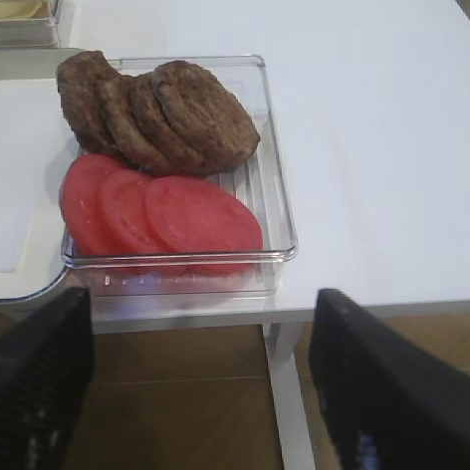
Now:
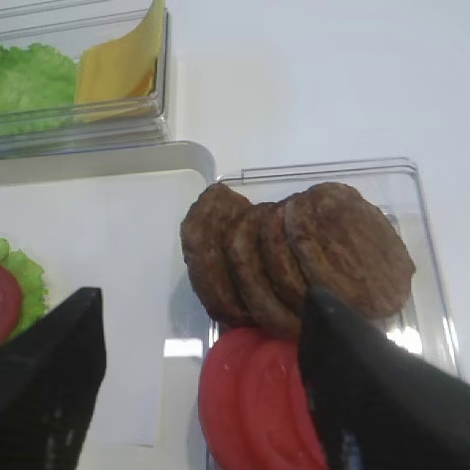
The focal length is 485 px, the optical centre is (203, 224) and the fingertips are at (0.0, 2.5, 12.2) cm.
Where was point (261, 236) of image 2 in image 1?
[130, 88]
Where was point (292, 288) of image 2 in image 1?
[152, 119]
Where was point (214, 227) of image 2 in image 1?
[88, 76]
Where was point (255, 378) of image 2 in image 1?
[114, 186]
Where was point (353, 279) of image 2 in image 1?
[206, 123]
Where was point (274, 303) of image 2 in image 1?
[137, 133]
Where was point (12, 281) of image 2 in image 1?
out of view
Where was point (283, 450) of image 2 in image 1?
[134, 231]
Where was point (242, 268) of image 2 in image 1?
[110, 103]
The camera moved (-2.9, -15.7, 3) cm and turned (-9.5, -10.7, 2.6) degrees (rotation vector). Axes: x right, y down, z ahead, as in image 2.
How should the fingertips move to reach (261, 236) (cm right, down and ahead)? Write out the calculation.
Same point in image 1: (130, 88)
Lens distortion: small
Without the rotation = (130, 88) rotated by (9.5, 10.7, -2.6) degrees = (211, 0)
Parallax in y = 0 - 236 = -236 px
Pixels from centre = 0 - 224 = -224 px
Depth = (focal length · move down - pixels from centre · move ahead) / parallax = (485 · (-15.7) - (-224) · 3) / (-236) = (-7614.5 - (-672)) / (-236) = -6942.5 / (-236) = 29.4 cm
Right of the camera = (x - centre x) · depth / focal length = (261 - 203) · 29.4 / 485 = 3.5 cm
Down from the camera = (y - centre y) · depth / focal length = (236 - 224) · 29.4 / 485 = 0.7 cm
Offset = (right, down, depth) - fingertips = (3.5, 0.7, 29.4) - (0.0, 2.5, 12.2) = (3.5, -1.8, 17.2) cm
If I closed now, would that point be between the fingertips? no
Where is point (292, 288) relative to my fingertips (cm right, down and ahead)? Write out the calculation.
Same point in image 1: (152, 119)
Lens distortion: small
Without the rotation = (152, 119) rotated by (9.5, 10.7, -2.6) degrees = (236, 32)
Parallax in y = 32 - 288 = -256 px
Pixels from centre = 32 - 224 = -192 px
Depth = (focal length · move down - pixels from centre · move ahead) / parallax = (485 · (-15.7) - (-192) · 3) / (-256) = (-7614.5 - (-576)) / (-256) = -7038.5 / (-256) = 27.5 cm
Right of the camera = (x - centre x) · depth / focal length = (292 - 203) · 27.5 / 485 = 5.0 cm
Down from the camera = (y - centre y) · depth / focal length = (288 - 224) · 27.5 / 485 = 3.6 cm
Offset = (right, down, depth) - fingertips = (5.0, 3.6, 27.5) - (0.0, 2.5, 12.2) = (5.0, 1.1, 15.3) cm
If I closed now, would that point be between the fingertips? no
